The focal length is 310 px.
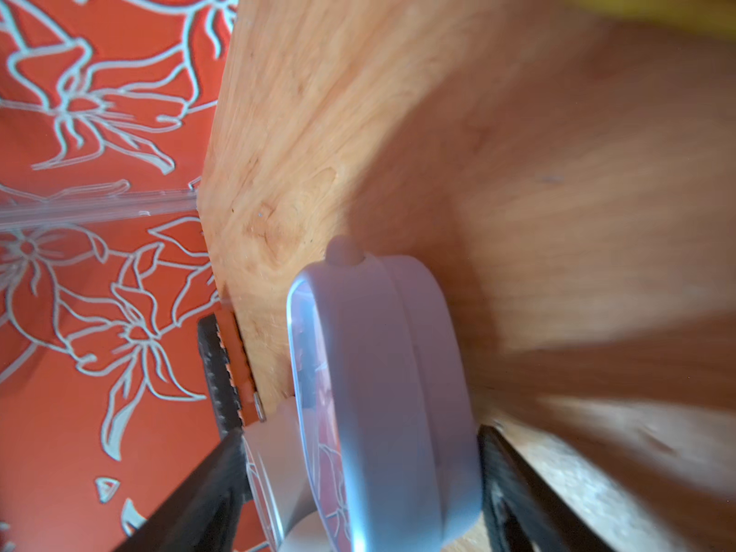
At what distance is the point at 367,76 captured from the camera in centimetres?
12.6

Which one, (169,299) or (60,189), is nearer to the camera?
(60,189)

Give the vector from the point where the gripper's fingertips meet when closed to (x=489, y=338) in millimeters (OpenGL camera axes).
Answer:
(41, 29, -8)

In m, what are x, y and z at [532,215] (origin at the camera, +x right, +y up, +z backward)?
(0.044, 0.015, -0.084)

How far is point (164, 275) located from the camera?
650 millimetres

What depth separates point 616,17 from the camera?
0.06 m

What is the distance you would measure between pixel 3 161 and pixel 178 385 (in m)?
0.44

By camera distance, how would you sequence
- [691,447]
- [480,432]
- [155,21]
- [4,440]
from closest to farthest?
1. [691,447]
2. [480,432]
3. [155,21]
4. [4,440]

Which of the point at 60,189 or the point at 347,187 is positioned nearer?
the point at 347,187

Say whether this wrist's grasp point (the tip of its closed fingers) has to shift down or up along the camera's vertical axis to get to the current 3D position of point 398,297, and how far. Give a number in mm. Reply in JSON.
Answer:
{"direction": "up", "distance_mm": 43}

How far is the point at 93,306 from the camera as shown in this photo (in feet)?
1.92

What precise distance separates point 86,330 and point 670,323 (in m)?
0.79

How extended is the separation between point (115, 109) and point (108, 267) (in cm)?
36.7

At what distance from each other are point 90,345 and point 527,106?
771 mm

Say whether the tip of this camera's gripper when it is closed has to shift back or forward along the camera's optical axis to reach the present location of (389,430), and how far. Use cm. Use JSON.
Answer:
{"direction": "back", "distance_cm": 1.7}

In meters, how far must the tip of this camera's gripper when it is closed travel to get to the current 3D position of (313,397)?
0.06

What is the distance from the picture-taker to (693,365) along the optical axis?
6.4 cm

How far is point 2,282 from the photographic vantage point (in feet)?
1.72

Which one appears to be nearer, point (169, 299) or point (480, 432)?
point (480, 432)

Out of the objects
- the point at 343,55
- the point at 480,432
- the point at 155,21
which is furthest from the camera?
the point at 155,21

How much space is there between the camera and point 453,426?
0.09 metres

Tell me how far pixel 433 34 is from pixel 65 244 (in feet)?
2.49

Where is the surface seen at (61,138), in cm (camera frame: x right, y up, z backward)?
(-39.2, 16.4, -38.5)

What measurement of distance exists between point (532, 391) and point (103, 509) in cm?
80.0

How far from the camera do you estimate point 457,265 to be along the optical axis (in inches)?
4.27

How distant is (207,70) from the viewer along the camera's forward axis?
1.078 feet

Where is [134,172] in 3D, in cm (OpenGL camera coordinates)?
(-39.9, 16.5, -51.7)
